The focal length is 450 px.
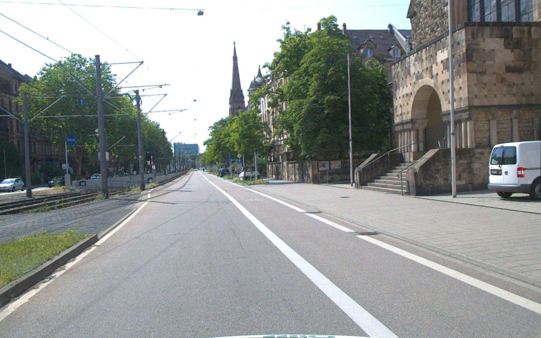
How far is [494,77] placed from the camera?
19490mm

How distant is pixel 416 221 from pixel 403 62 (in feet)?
50.3

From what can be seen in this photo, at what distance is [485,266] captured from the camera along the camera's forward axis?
22.9 ft

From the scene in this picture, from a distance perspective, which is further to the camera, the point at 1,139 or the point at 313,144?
the point at 1,139

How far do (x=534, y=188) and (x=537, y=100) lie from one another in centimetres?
721

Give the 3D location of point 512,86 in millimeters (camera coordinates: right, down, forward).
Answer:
(10253, -3271, 19621)

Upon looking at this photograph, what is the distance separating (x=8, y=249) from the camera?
8520 mm

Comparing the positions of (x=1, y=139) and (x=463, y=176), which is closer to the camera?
(x=463, y=176)

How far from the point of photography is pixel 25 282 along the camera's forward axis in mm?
5948

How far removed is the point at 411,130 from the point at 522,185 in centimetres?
1081

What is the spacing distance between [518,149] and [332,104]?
61.1 feet

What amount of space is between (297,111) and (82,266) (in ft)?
89.9

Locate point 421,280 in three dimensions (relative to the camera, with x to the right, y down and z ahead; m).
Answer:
(2.02, 1.50, 6.25)

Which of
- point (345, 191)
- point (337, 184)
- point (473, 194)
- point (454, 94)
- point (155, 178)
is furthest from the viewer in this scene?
point (155, 178)

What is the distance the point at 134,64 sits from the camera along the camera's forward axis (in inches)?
991

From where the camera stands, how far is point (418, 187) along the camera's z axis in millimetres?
18888

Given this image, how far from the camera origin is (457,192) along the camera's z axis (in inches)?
676

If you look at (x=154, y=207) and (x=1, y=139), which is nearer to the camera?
(x=154, y=207)

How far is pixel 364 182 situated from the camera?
82.9 ft

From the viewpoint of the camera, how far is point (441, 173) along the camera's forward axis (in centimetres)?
1906

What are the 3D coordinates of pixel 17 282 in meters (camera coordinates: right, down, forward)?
(-3.38, 1.46, 5.97)

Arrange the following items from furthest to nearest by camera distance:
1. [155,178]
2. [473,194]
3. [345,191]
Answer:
[155,178], [345,191], [473,194]

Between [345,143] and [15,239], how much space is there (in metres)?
25.2
